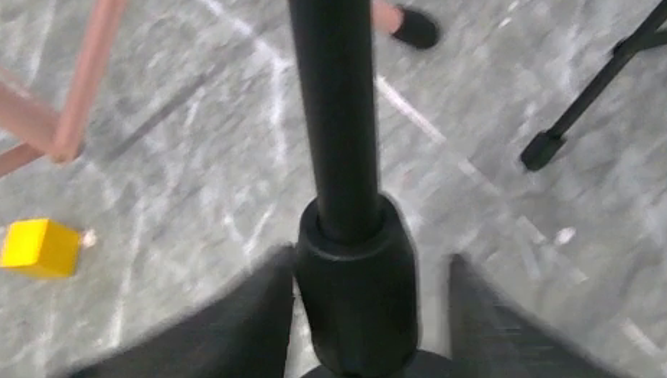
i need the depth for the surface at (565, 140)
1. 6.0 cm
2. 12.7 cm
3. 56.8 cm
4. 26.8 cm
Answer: 4
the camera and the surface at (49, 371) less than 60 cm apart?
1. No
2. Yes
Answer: 2
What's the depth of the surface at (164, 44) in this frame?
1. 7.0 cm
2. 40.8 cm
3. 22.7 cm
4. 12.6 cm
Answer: 2
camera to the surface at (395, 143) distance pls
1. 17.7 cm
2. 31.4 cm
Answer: 2
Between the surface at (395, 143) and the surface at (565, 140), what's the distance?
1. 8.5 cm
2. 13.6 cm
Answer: 1
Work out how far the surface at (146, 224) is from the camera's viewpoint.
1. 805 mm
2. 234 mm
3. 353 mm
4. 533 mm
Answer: 3
